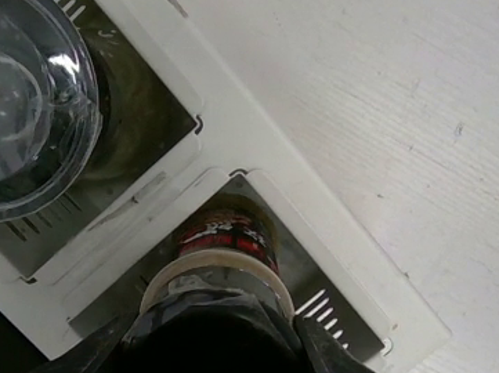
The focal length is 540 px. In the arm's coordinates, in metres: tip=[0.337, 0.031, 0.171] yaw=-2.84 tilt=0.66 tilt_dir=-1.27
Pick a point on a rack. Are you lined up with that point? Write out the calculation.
Rack: pixel (260, 137)
Going straight down, the gripper lands at: (216, 327)
Gap right in the picture ~ 0.013 m
Gap up in the picture ~ 0.051 m
Picture right, in the arm's axes = (cos(yaw), sin(yaw)) = (cos(-2.84), sin(-2.84)) = (-0.955, -0.297)
Picture up, in the arm's axes = (-sin(yaw), cos(yaw)) = (0.297, -0.955)
Move = gap right * picture right + gap up * picture up = 0.013 * (-0.955, -0.297) + 0.051 * (0.297, -0.955) = (0.003, -0.053) m
Target = tip + move = (0.337, 0.031) + (0.003, -0.053) = (0.340, -0.022) m
Distance to move = sqrt(0.003**2 + (-0.053)**2) = 0.053 m
Lined up (within 0.02 m)? 0.053 >= 0.02, so no
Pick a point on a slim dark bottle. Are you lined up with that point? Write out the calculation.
Slim dark bottle: pixel (221, 241)
Going straight down, the gripper lands at: (216, 327)
Gap right in the picture ~ 0.001 m
Gap up in the picture ~ 0.022 m
Picture right, in the arm's axes = (cos(yaw), sin(yaw)) = (cos(-2.84), sin(-2.84)) = (-0.955, -0.297)
Picture up, in the arm's axes = (-sin(yaw), cos(yaw)) = (0.297, -0.955)
Move = gap right * picture right + gap up * picture up = 0.001 * (-0.955, -0.297) + 0.022 * (0.297, -0.955) = (0.006, -0.021) m
Target = tip + move = (0.337, 0.031) + (0.006, -0.021) = (0.343, 0.010) m
Distance to move = sqrt(0.006**2 + (-0.021)**2) = 0.022 m
Lined up (within 0.02 m)? 0.022 >= 0.02, so no
